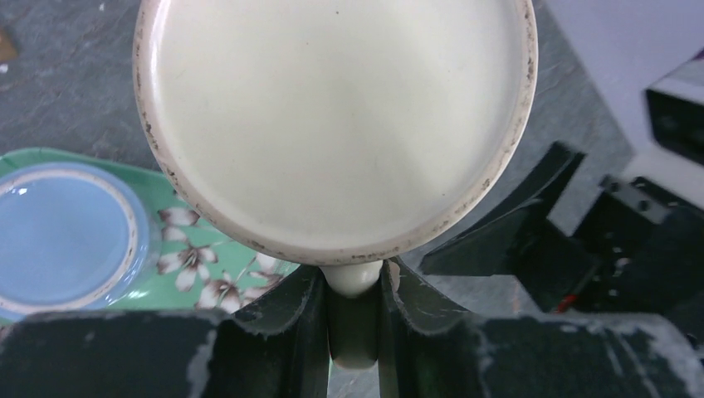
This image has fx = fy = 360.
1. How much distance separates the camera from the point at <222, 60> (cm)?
9.2 cm
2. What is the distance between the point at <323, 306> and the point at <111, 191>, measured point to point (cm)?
22.3 cm
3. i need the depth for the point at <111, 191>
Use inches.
9.3 in
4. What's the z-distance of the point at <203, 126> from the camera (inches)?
3.7 in
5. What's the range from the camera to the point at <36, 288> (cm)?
21.5 cm
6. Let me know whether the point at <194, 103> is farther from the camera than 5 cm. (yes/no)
yes
